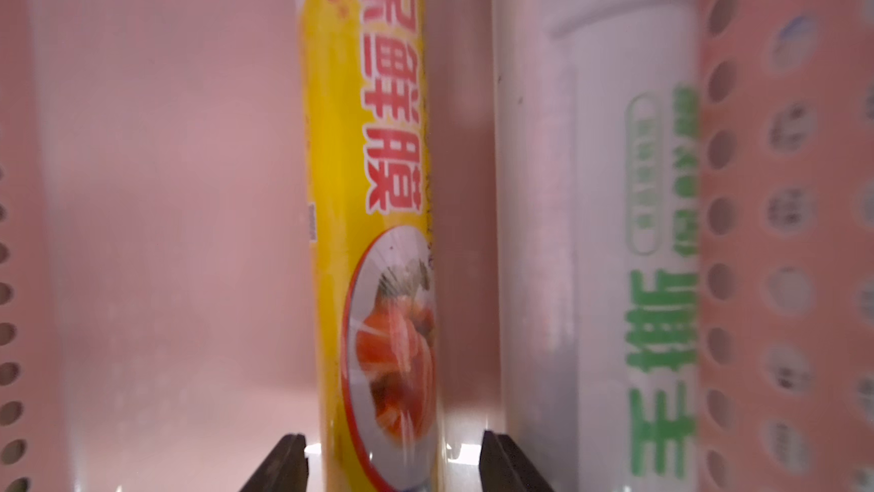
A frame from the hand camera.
The three-part move needed to put the fingertips on the basket located at x=165, y=230 is 3.8 in left, 1.4 in up and 2.8 in forward.
In this image, the white roll located at x=595, y=230 sits on the gripper's right.
Moving straight along its axis, the tool tip reaches the level of the white roll located at x=595, y=230 after 0.4 in.
